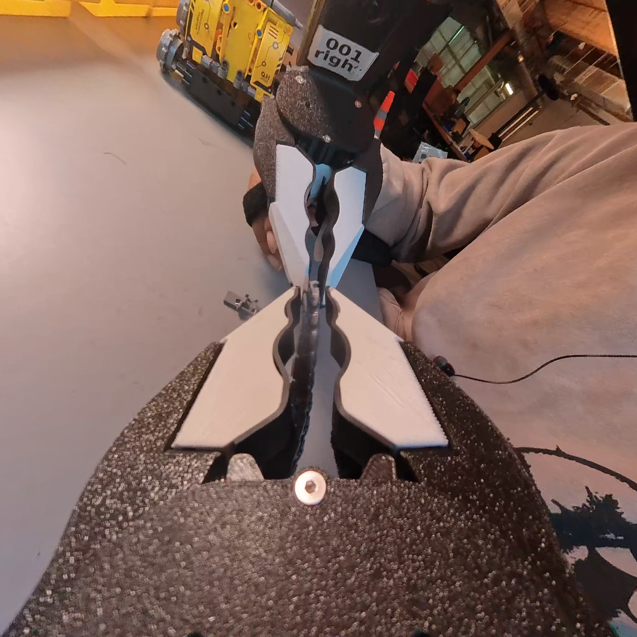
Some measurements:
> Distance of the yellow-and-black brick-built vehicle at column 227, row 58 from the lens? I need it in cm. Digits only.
28.6
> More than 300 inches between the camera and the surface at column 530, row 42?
No
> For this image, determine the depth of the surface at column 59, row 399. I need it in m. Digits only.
0.123
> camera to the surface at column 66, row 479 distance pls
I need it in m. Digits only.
0.113
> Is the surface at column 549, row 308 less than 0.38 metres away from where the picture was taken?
Yes
